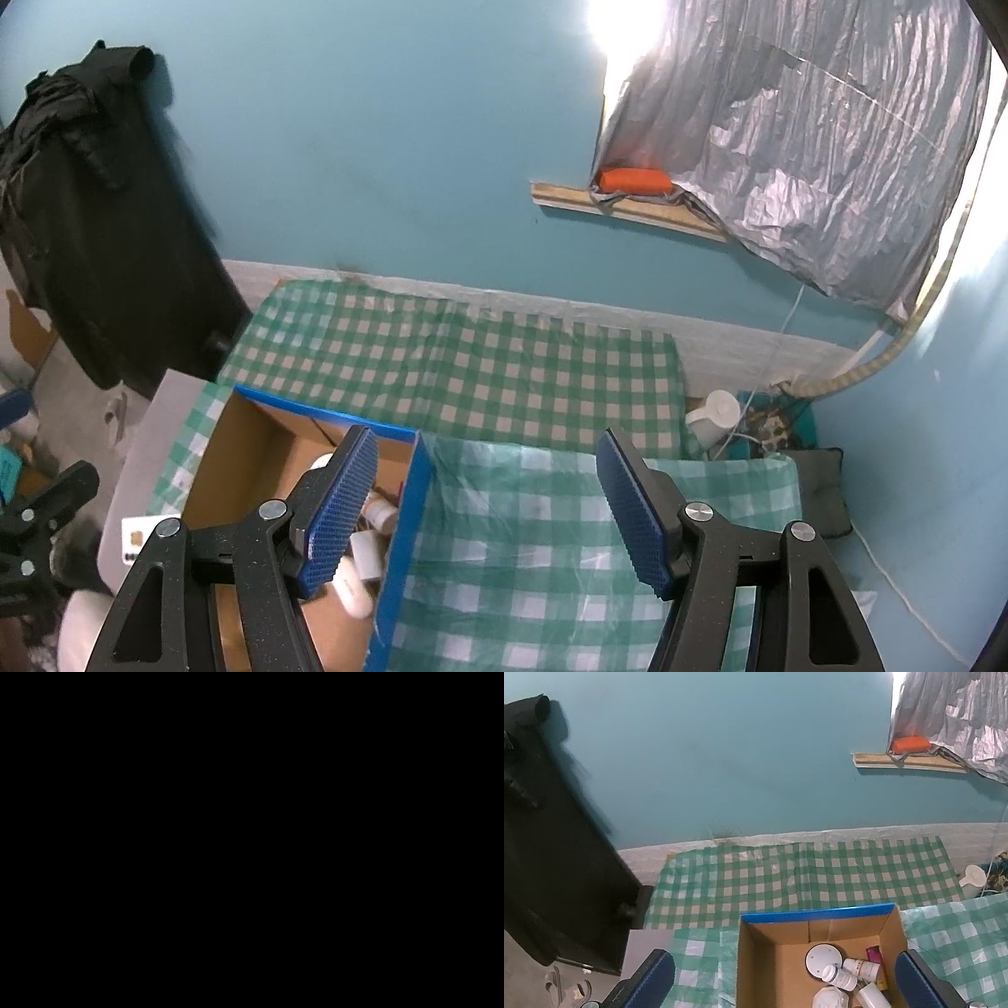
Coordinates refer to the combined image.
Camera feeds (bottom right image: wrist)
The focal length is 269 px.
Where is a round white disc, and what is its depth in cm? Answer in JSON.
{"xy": [825, 958], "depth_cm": 40.0}
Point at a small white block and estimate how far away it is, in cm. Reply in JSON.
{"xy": [873, 999], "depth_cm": 33.4}
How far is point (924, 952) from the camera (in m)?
0.411
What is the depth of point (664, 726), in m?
0.635
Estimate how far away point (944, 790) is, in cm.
81.0
